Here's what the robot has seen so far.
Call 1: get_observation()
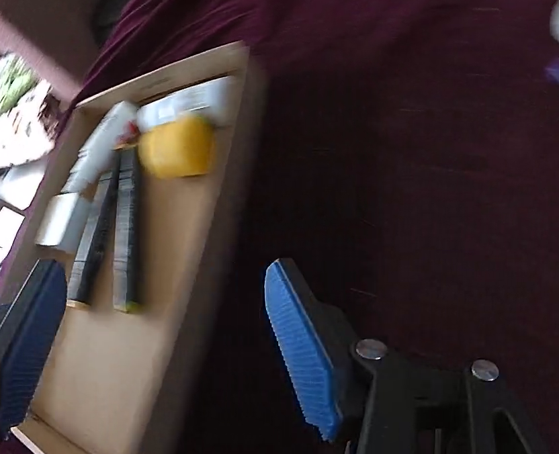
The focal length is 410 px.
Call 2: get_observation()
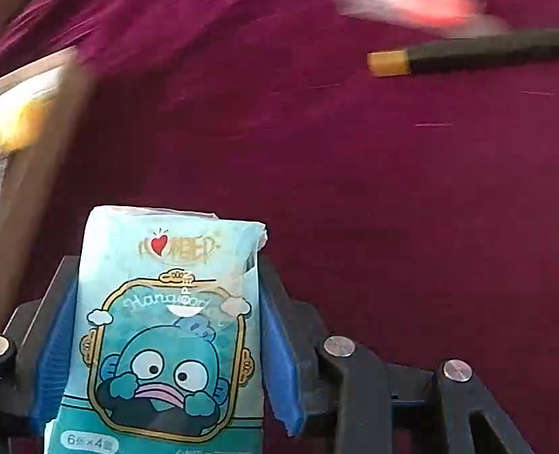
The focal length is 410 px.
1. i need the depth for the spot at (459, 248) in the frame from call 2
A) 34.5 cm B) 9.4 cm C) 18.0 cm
C)
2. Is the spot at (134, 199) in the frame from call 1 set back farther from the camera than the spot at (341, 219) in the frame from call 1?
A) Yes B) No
A)
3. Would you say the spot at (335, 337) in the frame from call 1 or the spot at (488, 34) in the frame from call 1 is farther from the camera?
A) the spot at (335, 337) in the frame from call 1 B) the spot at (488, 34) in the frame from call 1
B)
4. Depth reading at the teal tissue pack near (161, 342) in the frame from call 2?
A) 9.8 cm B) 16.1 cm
A)
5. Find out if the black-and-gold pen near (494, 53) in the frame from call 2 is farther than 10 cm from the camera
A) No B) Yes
B)
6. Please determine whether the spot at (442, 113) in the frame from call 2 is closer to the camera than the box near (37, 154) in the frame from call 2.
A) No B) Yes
B)
